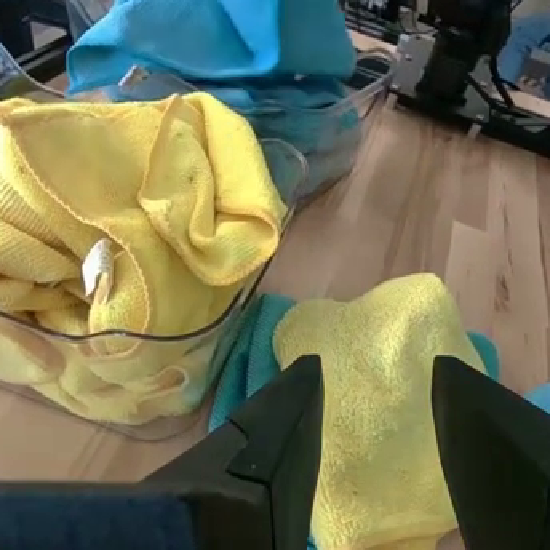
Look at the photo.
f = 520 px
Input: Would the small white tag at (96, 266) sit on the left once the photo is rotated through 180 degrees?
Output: no
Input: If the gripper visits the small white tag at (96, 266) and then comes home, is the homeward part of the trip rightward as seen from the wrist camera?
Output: yes
